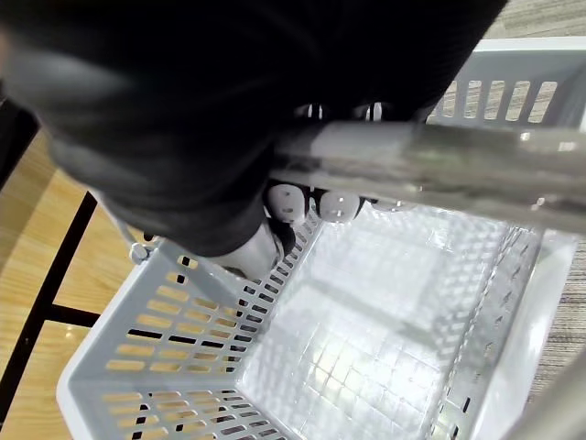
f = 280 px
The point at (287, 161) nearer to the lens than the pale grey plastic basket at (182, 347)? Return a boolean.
True
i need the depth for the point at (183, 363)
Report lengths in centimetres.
Estimated at 28.8 centimetres.
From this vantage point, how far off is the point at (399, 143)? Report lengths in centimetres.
It's roughly 6.2 centimetres from the lens.
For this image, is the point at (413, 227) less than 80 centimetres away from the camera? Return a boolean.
True
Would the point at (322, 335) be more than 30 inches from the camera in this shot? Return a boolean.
False
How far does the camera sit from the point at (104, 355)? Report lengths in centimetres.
Its depth is about 23.0 centimetres.
